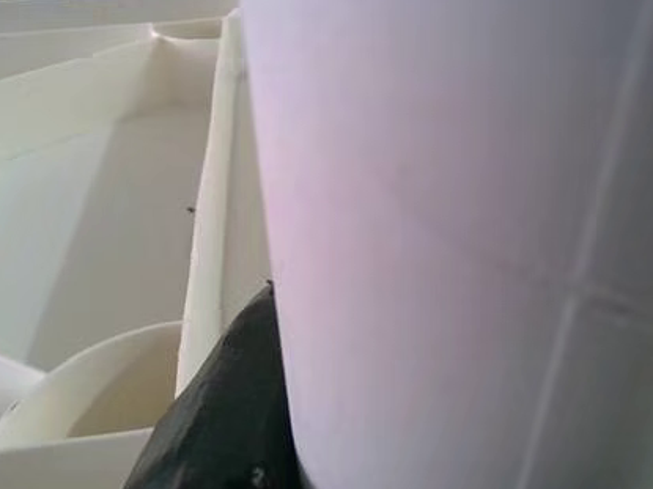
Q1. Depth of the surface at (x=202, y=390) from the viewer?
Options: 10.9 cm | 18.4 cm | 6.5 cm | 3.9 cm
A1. 6.5 cm

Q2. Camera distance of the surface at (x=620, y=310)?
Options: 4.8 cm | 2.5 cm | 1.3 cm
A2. 4.8 cm

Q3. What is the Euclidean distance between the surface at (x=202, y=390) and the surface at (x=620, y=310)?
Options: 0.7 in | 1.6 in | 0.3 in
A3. 1.6 in

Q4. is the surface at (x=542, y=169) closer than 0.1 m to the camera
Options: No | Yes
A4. Yes

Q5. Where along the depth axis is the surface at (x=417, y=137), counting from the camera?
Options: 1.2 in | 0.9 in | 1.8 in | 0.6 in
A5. 1.8 in

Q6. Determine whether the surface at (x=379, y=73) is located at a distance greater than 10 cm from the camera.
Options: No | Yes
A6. No

